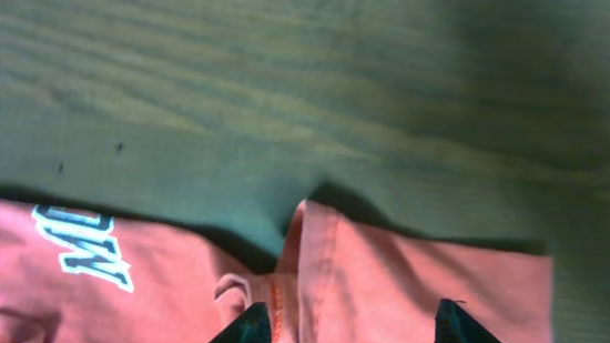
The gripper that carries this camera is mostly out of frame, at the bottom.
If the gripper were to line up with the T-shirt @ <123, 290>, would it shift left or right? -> Left.
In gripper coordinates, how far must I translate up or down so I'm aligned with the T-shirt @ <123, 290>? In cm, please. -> Down by 6.8 centimeters.
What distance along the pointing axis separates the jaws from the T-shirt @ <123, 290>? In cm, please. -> 9.9 centimeters.
